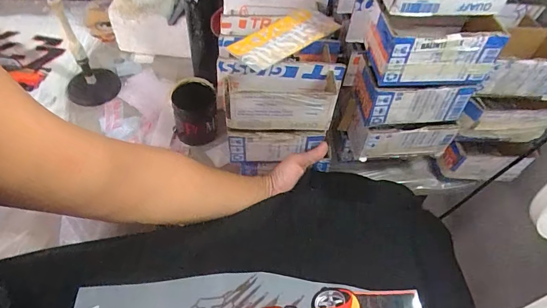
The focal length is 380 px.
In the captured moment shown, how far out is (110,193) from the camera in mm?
373

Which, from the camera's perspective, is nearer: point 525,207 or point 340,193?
point 340,193

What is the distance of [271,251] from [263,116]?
19.4 centimetres

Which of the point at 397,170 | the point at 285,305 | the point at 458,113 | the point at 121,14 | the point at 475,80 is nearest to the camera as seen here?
the point at 285,305

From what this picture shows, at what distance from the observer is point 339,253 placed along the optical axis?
1.733ft

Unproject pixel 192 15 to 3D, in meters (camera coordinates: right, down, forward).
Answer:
(-0.164, -0.281, 0.764)

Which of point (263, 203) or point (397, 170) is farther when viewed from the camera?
point (397, 170)

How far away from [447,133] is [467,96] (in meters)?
0.07

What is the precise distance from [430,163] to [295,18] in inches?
15.29

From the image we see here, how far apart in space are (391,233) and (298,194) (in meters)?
0.14

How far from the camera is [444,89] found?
550mm

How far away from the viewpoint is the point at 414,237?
519 millimetres

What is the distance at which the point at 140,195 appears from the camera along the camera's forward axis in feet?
1.36

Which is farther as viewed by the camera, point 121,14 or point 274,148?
point 121,14

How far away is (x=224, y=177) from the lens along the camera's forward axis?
52.8 centimetres

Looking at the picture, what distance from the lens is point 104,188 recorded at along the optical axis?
1.199ft

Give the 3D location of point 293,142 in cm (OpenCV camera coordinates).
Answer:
(3.2, -1.8, 59.5)

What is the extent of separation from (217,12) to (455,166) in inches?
20.67

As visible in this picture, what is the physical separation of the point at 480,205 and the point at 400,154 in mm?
302

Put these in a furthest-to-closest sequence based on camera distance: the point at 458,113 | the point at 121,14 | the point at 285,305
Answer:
the point at 121,14 → the point at 458,113 → the point at 285,305

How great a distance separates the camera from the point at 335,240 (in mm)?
535

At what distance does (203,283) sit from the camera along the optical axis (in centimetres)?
45.8

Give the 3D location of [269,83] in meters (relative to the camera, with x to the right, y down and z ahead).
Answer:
(-0.005, -0.110, 0.587)
